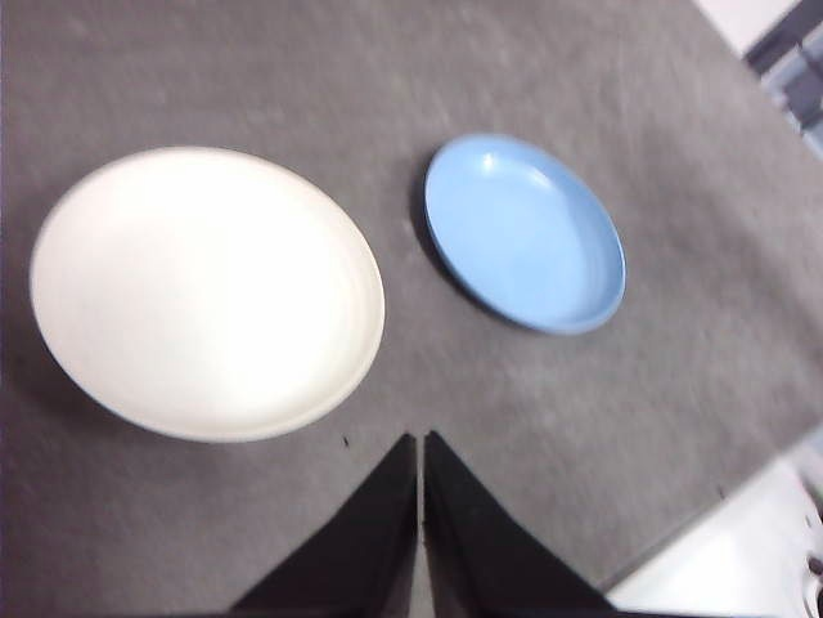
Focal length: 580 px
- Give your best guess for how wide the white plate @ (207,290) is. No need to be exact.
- 20 centimetres.
